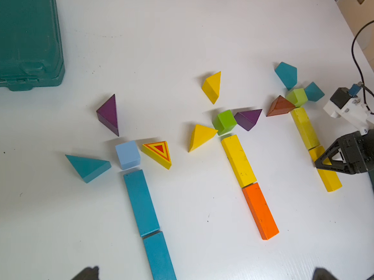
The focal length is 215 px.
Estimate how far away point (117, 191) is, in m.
0.325
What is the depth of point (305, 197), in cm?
42.7
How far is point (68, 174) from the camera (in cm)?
31.3
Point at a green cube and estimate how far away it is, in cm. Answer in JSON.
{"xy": [225, 121], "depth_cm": 38.8}
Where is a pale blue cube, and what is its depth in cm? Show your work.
Pixel: (127, 154)
Edges: (125, 143), (132, 167)
Span in the image = sqrt((132 - 125)^2 + (167 - 143)^2) = 25 px
True span ≈ 3.6 cm
Distance = focal length * true span / span in the image = 215 * 3.6 / 25 = 31.0 cm
